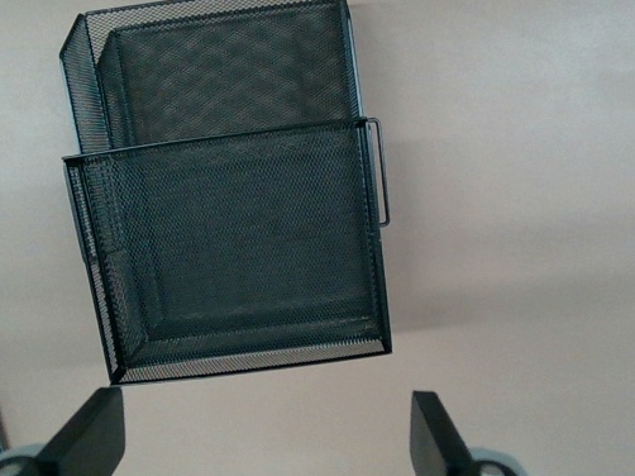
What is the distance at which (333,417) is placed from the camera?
0.595 m

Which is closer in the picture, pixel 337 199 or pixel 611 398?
pixel 337 199

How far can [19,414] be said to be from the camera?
587mm

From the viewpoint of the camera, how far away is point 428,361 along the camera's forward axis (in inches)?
23.02

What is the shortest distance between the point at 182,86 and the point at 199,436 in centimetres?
41.2

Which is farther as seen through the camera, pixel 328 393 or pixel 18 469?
pixel 328 393

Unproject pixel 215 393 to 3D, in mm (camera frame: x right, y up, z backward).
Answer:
(-122, -185, -586)

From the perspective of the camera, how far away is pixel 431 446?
12.5cm

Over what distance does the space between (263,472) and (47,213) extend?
40.3 centimetres

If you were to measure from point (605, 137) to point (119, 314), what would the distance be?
53.8 centimetres

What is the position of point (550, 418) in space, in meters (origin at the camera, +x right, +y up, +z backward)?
(0.282, -0.218, -0.602)

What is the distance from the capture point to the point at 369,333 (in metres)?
0.453

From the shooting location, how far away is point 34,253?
0.551 metres

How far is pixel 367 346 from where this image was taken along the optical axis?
428 mm

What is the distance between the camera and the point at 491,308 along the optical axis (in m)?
0.574

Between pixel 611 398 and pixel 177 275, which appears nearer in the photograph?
pixel 177 275

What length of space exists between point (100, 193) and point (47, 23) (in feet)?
0.754
